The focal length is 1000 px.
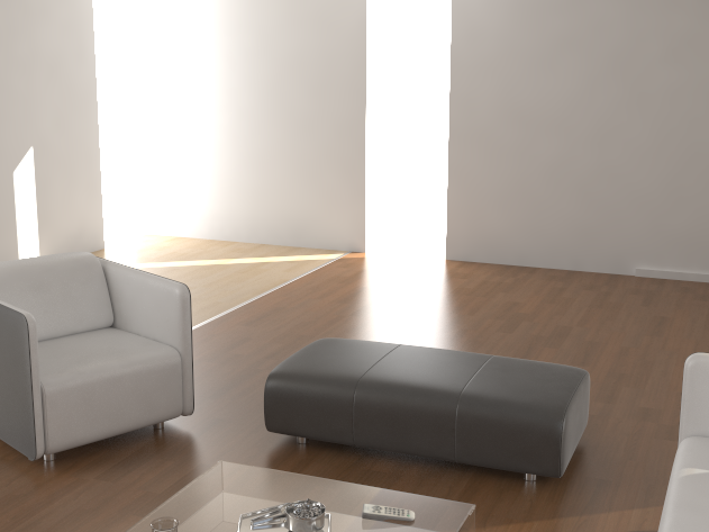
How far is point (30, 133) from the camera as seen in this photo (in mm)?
7495

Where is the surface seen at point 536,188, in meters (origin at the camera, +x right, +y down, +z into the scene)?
(1.41, -0.60, 7.69)

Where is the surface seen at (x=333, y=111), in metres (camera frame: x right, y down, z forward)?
(-0.18, -1.27, 8.20)

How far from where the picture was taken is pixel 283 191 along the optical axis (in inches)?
335

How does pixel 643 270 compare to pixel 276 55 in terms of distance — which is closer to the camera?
pixel 643 270

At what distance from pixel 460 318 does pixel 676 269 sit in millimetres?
2075

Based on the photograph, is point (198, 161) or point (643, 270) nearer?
point (643, 270)

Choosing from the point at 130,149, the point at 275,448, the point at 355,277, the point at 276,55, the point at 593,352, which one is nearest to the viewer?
the point at 275,448

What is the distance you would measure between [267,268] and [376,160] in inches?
56.0

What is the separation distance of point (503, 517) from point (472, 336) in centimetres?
234

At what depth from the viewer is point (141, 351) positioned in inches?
171

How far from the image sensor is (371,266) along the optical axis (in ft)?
25.7

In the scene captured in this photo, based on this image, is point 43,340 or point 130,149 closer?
point 43,340

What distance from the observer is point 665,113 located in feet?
23.7

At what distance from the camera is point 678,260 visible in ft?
24.3

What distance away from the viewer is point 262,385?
5072mm

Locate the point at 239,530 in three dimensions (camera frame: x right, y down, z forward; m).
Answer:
(-0.33, 0.77, 2.91)

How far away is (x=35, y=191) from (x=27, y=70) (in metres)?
0.91

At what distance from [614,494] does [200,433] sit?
179 centimetres

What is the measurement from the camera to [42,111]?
7.59 m

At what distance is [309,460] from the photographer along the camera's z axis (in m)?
4.15

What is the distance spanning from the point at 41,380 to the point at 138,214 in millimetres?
5252

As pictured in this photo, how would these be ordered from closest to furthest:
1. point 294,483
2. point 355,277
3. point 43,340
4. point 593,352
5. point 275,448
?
point 294,483 < point 275,448 < point 43,340 < point 593,352 < point 355,277
